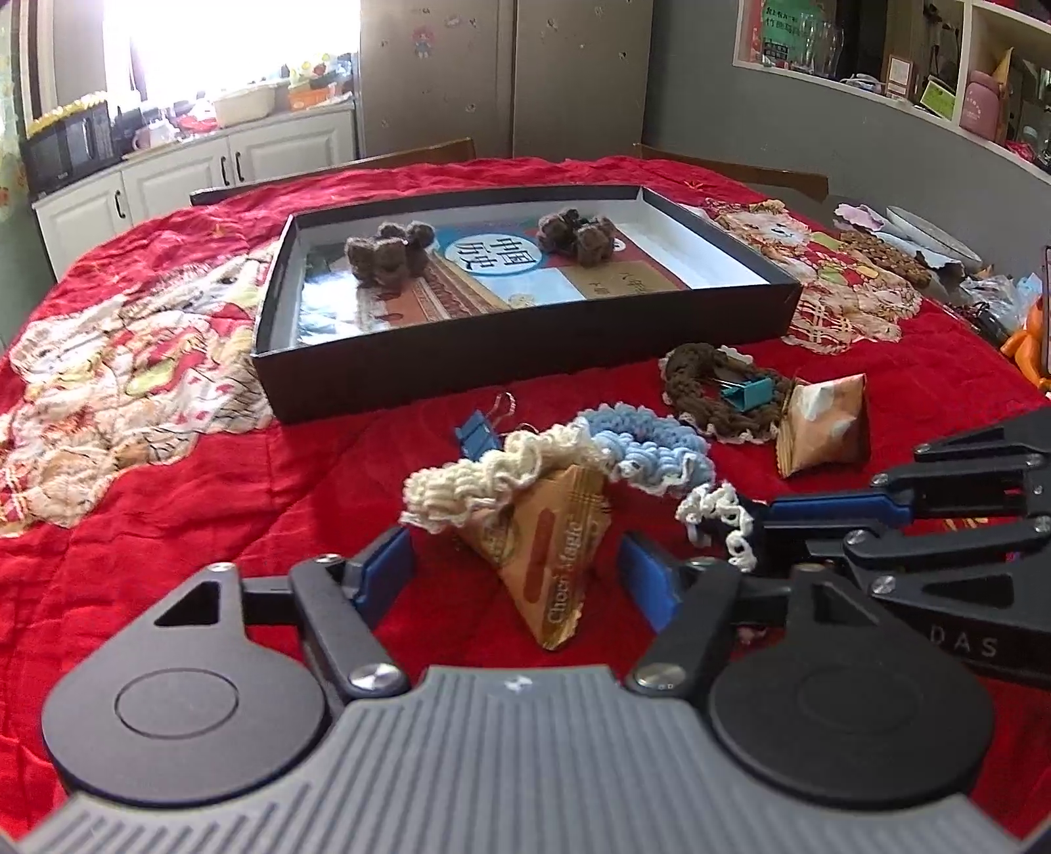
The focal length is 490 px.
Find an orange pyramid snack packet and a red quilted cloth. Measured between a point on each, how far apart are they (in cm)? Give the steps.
Orange pyramid snack packet: pixel (548, 559), depth ≈ 14.4 cm
Red quilted cloth: pixel (196, 513), depth ≈ 16.9 cm
Difference across the image ≈ 14.4 cm
Depth difference = 16.9 − 14.4 = 2.5 cm
Straight-line distance = √(difference across the image² + depth difference²) = √(14.4² + 2.5²) = 14.6 cm
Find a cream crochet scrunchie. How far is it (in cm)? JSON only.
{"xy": [489, 479], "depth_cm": 14.6}
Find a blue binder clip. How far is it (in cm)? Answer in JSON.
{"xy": [479, 431], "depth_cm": 21.3}
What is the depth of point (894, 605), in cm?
8.9
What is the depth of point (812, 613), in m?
0.071
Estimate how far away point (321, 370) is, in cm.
20.5
